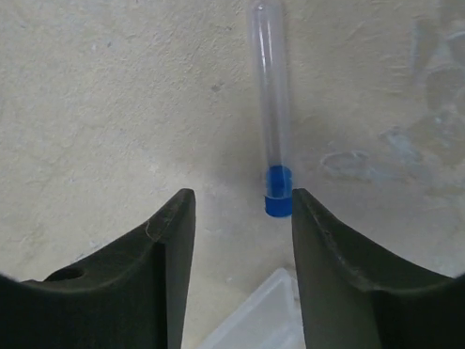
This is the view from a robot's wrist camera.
<question>Compared with the test tube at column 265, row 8, does the blue cap at column 279, row 173 have more room between it and the photo's top edge? Return JSON.</question>
<answer>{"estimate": "yes"}</answer>
<question>If the gripper ignored the item closer to the image's top edge, which of the test tube or the blue cap at column 279, row 173 would it pick? Return JSON.</question>
<answer>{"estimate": "the blue cap"}</answer>
